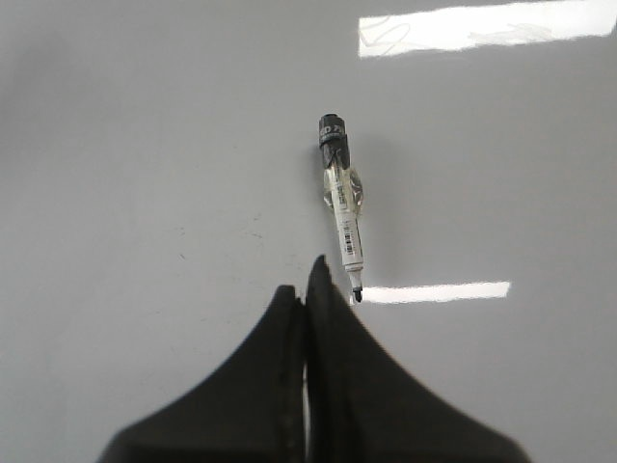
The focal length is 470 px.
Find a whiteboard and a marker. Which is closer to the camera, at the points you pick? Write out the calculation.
Whiteboard: at (146, 145), depth ≈ 37.3 cm
Marker: at (342, 206), depth ≈ 33.2 cm
Depths: 33.2 < 37.3
Closer to the camera: marker
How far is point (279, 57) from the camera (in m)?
0.39
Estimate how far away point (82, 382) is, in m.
0.33
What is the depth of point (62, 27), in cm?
40.2
